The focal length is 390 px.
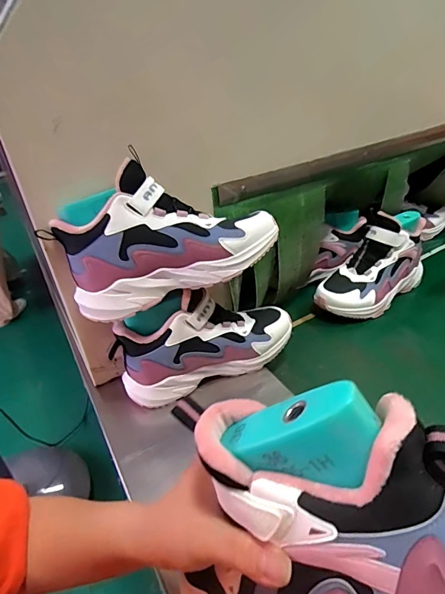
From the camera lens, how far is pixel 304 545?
196 mm

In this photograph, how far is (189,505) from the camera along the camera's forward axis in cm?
25.0

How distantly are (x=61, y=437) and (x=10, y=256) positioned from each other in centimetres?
142.3

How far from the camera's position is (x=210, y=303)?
50.4cm

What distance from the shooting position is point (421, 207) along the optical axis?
90.9 centimetres

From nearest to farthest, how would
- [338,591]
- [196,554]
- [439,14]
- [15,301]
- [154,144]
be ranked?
[338,591]
[196,554]
[154,144]
[439,14]
[15,301]

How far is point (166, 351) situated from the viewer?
19.26 inches

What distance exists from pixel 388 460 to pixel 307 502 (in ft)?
0.16

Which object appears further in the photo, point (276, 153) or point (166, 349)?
point (276, 153)

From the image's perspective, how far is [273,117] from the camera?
55.0 cm

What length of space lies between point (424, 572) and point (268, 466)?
0.259 ft

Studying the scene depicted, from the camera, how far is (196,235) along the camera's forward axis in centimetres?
43.7

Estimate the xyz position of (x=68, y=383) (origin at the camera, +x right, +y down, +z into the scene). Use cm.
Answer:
(-65.4, 36.4, 165.8)

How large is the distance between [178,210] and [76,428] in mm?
1359

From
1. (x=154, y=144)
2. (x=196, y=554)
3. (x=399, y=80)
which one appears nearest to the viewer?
(x=196, y=554)

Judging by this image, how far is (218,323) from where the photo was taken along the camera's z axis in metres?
0.51

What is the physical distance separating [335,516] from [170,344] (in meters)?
0.33

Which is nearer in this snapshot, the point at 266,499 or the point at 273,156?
the point at 266,499

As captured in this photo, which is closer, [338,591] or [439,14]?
[338,591]

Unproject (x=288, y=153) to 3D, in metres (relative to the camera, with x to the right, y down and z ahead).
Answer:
(0.102, -0.221, 0.605)

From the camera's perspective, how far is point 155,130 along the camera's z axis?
1.466 feet

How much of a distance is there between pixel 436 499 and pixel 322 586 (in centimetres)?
7.6

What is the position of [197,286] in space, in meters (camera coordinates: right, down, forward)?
(-0.030, -0.012, 0.460)
